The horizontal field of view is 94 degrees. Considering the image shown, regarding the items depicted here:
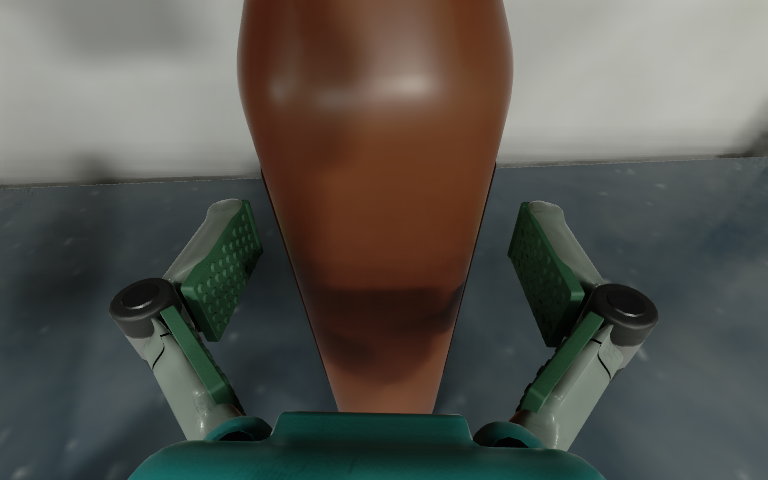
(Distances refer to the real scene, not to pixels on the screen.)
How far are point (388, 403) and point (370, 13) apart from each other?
16.3 centimetres

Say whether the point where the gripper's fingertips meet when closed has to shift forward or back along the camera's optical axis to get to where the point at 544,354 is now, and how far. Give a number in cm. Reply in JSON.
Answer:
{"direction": "forward", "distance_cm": 11.3}

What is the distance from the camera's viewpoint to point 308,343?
0.257 m

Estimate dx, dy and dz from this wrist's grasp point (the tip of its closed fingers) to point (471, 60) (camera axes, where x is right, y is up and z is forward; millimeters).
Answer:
(16, 27, -71)

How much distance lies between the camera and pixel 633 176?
38.1 centimetres

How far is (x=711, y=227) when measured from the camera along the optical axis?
329 millimetres

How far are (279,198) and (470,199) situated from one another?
0.046 meters

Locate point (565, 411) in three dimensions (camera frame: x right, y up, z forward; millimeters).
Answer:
(38, -36, 75)

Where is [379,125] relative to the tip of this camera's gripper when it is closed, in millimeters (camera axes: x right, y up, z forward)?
(-1, 16, -69)

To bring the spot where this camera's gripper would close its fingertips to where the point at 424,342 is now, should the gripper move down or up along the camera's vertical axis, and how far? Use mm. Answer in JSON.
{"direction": "down", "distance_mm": 43}

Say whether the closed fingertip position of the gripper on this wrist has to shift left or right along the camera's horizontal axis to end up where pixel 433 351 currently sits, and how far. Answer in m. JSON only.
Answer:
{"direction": "right", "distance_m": 0.019}

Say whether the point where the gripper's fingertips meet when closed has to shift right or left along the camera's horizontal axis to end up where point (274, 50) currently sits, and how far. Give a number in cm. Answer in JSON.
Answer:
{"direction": "left", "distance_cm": 2.0}

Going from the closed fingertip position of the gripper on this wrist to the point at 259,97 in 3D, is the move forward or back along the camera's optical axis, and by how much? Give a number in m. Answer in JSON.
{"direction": "back", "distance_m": 0.068}

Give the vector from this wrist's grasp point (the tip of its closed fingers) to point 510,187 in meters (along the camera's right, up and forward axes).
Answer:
(0.130, 0.049, 0.236)

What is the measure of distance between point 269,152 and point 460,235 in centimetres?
5.1

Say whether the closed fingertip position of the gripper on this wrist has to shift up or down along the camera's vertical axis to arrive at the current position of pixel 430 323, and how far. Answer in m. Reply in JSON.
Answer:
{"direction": "down", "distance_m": 0.033}

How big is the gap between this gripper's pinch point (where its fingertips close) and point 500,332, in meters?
0.166

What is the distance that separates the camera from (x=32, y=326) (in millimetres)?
270

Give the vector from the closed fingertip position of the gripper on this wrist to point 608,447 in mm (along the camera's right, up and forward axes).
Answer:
(130, -125, 74)

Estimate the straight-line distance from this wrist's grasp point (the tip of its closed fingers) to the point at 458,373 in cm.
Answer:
14.9
